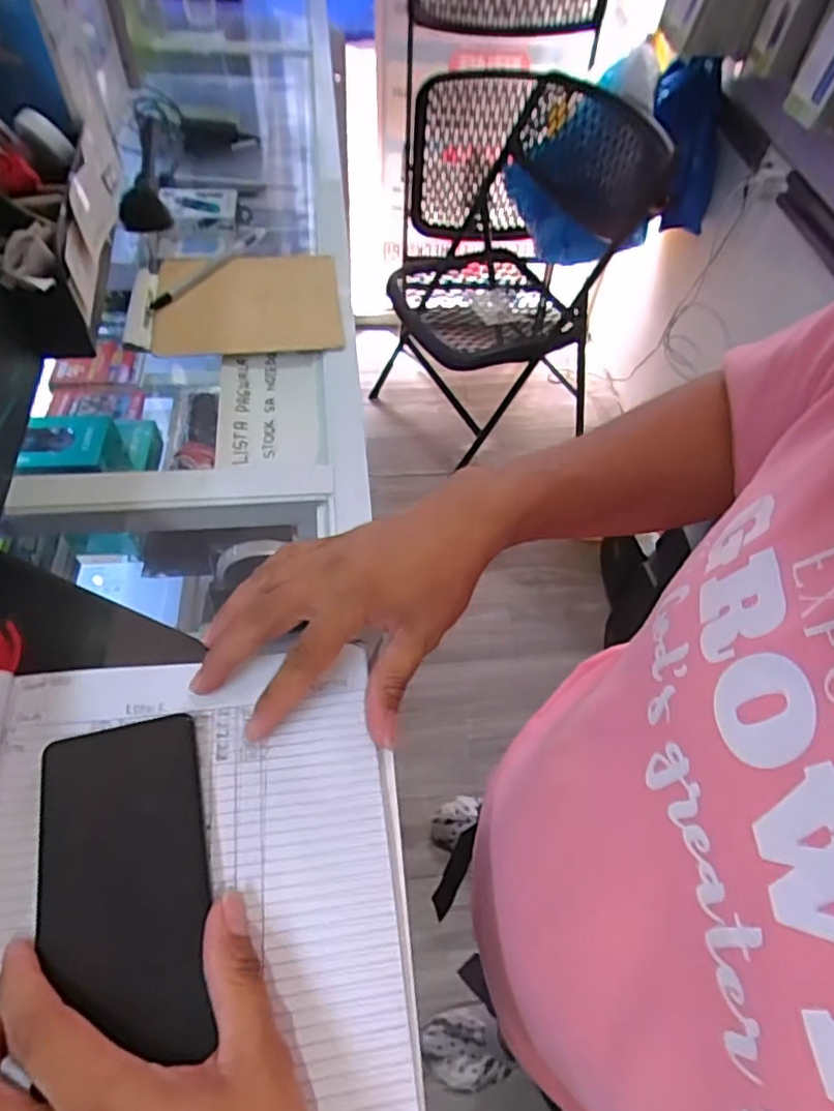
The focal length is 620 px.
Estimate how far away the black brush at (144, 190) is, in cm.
61.2
